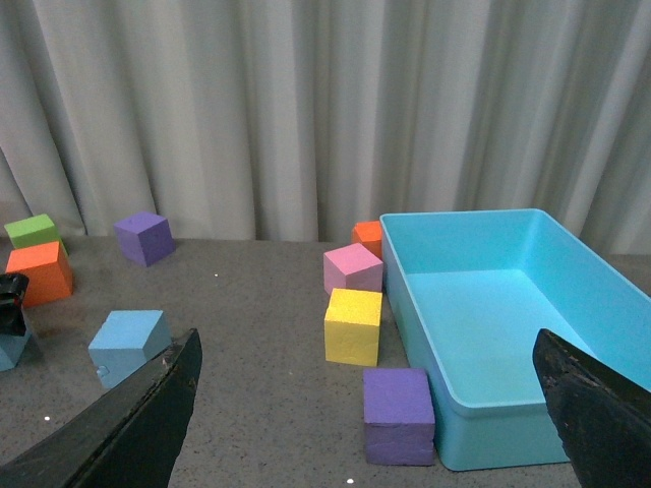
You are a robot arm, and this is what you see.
the yellow cube at pixel (353,314) or the nicked block at pixel (399,411) farther away = the yellow cube
the turquoise bin at pixel (478,280) distance to camera = 23.5 in
the nicked block at pixel (399,411)_width = 2.2 in
breadth of the yellow cube at pixel (353,314) = 2.3 in
